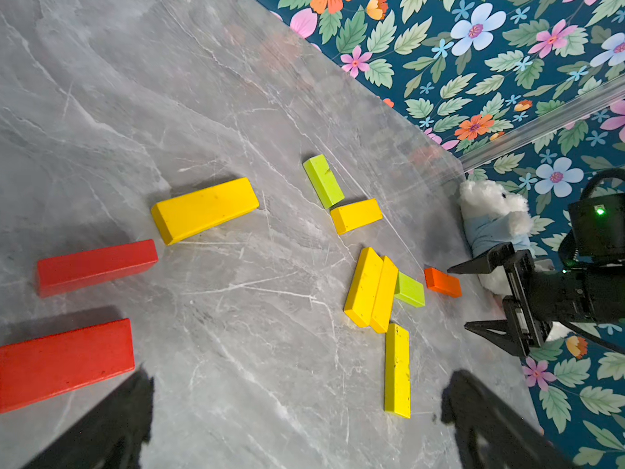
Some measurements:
Operator: Which is the closer one to the gripper tips, the slanted yellow block located at (364, 283) or the red block located at (78, 270)?
Robot: That would be the red block.
Operator: How far to go forward till I'm level with the yellow bar located at (382, 306)?
Robot: About 218mm, forward only.
Operator: Exercise: find the lateral displacement from the fingertips to the yellow bar located at (382, 306).
Robot: Around 93mm right.
